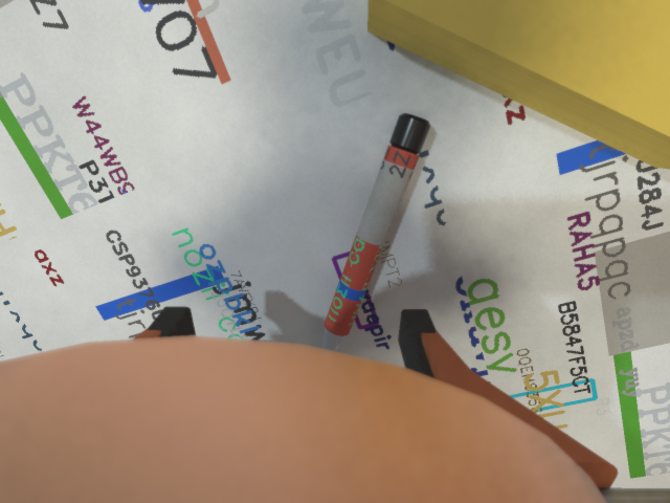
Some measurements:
[INFO] measured distance the surface at [139, 227] to the surface at [514, 206] (mm): 126
[INFO] camera depth of the pen @ [375, 225] (mm): 101
[INFO] sensor-to-surface at [514, 206] distance (mm): 105
[INFO] the surface at [475, 56] z-depth (mm): 75
[INFO] the surface at [550, 388] ↔ the pen @ [375, 225] distance (mm): 92
[INFO] viewer distance to the surface at [471, 221] (mm): 107
[INFO] the surface at [634, 342] z-depth (mm): 115
